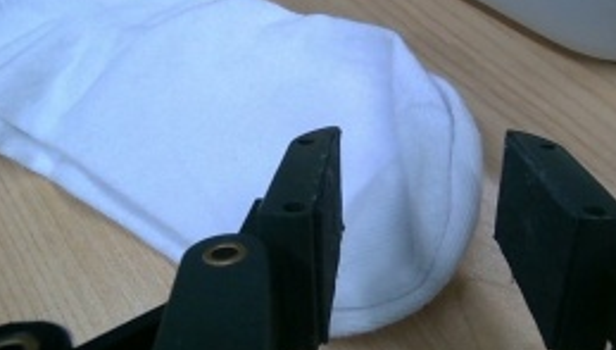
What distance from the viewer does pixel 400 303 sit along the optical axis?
11.6cm

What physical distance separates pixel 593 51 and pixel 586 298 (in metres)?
0.098

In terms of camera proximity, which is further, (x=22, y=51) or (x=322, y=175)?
(x=22, y=51)

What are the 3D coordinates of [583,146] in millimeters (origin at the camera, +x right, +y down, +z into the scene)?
(77, -8, 134)

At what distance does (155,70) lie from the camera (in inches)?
7.13

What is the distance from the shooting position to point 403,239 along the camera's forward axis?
11.2 cm

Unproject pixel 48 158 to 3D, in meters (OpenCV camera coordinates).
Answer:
(-0.082, -0.006, 0.177)

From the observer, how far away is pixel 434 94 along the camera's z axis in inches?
5.19

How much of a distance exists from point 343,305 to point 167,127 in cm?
8.6

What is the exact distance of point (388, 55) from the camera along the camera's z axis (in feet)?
0.486

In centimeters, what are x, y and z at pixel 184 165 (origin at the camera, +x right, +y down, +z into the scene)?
(-3.5, -0.3, 15.5)

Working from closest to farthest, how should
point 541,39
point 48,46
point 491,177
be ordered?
point 491,177, point 541,39, point 48,46

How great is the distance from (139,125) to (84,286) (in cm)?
5.1

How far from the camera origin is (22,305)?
0.507 ft

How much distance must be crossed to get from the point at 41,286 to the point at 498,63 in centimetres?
14.9

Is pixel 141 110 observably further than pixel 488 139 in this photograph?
Yes

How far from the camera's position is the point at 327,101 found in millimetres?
144

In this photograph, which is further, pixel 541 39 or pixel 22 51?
pixel 22 51

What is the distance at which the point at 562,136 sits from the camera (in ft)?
0.451

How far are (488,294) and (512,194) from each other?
0.140ft

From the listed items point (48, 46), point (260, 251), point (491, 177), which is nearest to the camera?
point (260, 251)

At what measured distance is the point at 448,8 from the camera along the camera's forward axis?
0.172 metres

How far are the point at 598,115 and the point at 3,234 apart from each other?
0.180 meters
